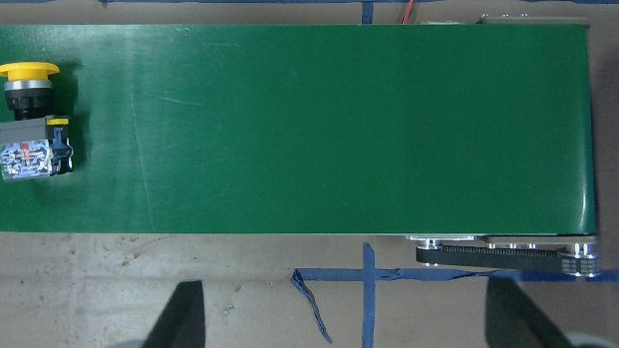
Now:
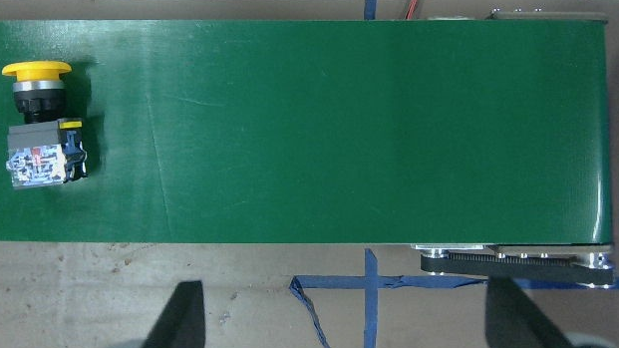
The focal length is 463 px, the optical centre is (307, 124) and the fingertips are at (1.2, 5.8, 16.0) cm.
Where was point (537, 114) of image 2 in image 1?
[524, 112]
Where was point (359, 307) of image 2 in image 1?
[357, 299]
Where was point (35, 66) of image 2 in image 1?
[25, 66]
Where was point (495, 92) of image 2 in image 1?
[484, 91]
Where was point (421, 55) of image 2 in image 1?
[413, 57]
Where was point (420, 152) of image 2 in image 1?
[411, 147]
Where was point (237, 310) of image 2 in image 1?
[241, 302]
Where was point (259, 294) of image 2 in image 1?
[262, 286]
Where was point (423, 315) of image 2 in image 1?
[419, 307]
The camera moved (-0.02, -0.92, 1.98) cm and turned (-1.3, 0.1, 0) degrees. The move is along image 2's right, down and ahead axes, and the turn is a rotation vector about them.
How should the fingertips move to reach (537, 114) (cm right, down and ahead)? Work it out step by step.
Same point in image 1: (524, 112)
Lens distortion: small
With the camera's turn undone = (524, 112) rotated by (1.3, -0.1, 0) degrees = (523, 101)
Disparity in x = 523 - 537 = -14 px
Pixels from centre = 523 - 307 = 216 px
Depth = (focal length * move right - pixels from centre * move ahead) / disparity = (463 * (-0.02) - 216 * 1.98) / (-14) = (-9.26 - 427.68) / (-14) = -436.94 / (-14) = 31.2 cm
Right of the camera = (x - centre x) * depth / focal length = (537 - 307) * 31.2 / 463 = 15.5 cm
Down from the camera = (y - centre y) * depth / focal length = (114 - 124) * 31.2 / 463 = -0.7 cm
Offset = (right, down, depth) - fingertips = (15.5, -0.7, 31.2) - (1.2, 5.8, 16.0) = (14.3, -6.5, 15.2) cm
Would the fingertips close on that exact spot? no
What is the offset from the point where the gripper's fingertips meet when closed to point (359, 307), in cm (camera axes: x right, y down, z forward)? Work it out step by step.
Same point in image 1: (357, 299)
Lens distortion: small
With the camera's turn undone = (357, 299) rotated by (1.3, -0.1, 0) degrees = (356, 287)
Disparity in y = 287 - 307 = -20 px
Pixels from centre = 287 - 124 = 163 px
Depth = (focal length * move down - pixels from centre * move ahead) / disparity = (463 * (-0.92) - 163 * 1.98) / (-20) = (-425.96 - 322.74) / (-20) = -748.7 / (-20) = 37.4 cm
Right of the camera = (x - centre x) * depth / focal length = (359 - 307) * 37.4 / 463 = 4.2 cm
Down from the camera = (y - centre y) * depth / focal length = (307 - 124) * 37.4 / 463 = 14.8 cm
Offset = (right, down, depth) - fingertips = (4.2, 14.8, 37.4) - (1.2, 5.8, 16.0) = (3.0, 9.0, 21.4) cm
Would the fingertips close on that exact spot? no
